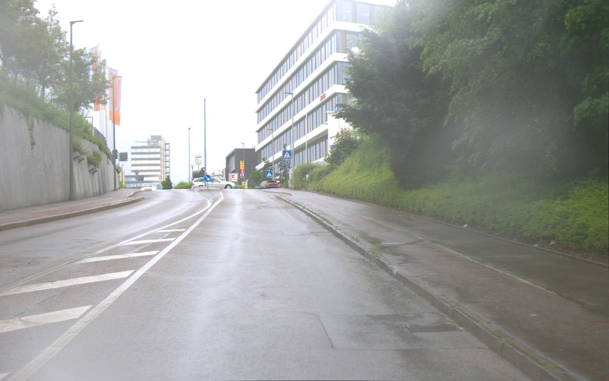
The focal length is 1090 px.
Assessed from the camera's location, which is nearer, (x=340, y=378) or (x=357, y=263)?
(x=340, y=378)

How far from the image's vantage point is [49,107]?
46.0 metres

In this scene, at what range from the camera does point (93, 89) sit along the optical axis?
6826 cm

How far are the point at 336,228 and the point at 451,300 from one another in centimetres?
1703

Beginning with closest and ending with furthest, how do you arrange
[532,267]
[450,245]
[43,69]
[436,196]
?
[532,267]
[450,245]
[436,196]
[43,69]

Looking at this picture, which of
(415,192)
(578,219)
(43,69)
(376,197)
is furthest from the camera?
(43,69)

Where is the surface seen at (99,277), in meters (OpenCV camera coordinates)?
(-2.85, 1.26, 15.22)

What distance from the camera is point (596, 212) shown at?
689 inches

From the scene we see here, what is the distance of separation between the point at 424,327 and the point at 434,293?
2.28 m

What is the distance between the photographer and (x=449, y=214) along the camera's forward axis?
29065mm

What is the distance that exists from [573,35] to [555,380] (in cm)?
1486

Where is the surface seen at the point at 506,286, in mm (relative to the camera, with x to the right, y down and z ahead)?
(2469, 1200, 13165)

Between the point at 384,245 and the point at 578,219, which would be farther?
the point at 384,245

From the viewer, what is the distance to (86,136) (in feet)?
173

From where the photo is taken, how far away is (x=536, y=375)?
26.5 ft

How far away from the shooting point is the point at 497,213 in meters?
23.4

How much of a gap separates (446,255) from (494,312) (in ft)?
22.6

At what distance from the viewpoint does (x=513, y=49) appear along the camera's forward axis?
23.9 meters

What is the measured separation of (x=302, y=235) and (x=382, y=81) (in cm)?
1257

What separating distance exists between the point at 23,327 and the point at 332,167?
6629cm

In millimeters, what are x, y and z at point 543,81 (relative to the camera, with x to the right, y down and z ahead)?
(4937, -2146, 22265)

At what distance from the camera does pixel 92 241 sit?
23.1 metres
